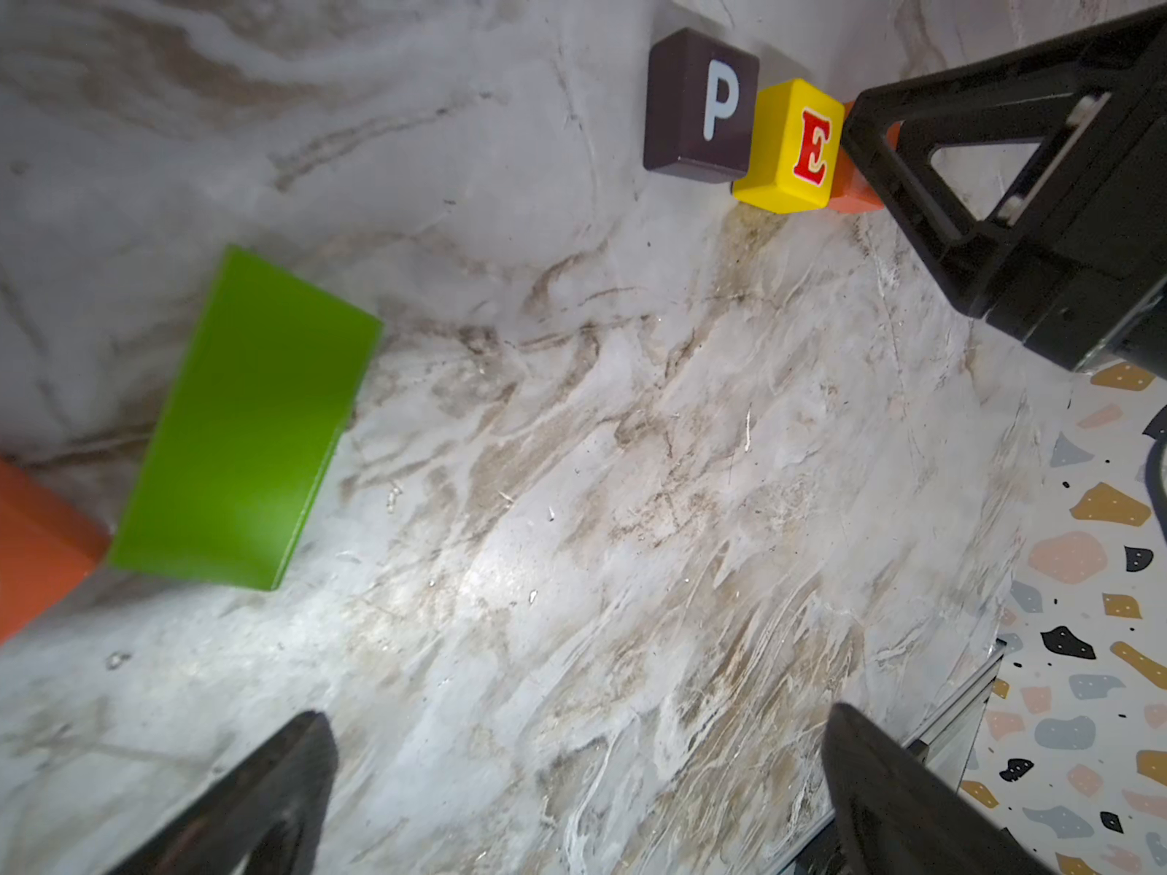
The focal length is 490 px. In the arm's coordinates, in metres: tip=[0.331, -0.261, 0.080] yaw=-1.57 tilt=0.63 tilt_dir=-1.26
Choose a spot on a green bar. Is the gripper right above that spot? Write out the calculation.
Green bar: pixel (248, 425)
Where the gripper would land: (452, 579)
Offset right in the image ≈ -0.043 m
Offset up in the image ≈ 0.053 m
Image right, in the arm's axes = (cos(yaw), sin(yaw)) = (cos(-1.57), sin(-1.57)) = (0.001, -1.000)
Image up, in the arm's axes = (-sin(yaw), cos(yaw)) = (1.000, 0.001)
Move = offset right × image right + offset up × image up = -0.043 × (0.001, -1.000) + 0.053 × (1.000, 0.001) = (0.053, 0.043) m
New position = tip + move = (0.331, -0.261) + (0.053, 0.043) = (0.384, -0.218) m
Length of the move = √(0.053² + 0.043²) = 0.068 m
Lined up (within 0.02 m)? 0.068 ≥ 0.02, so no
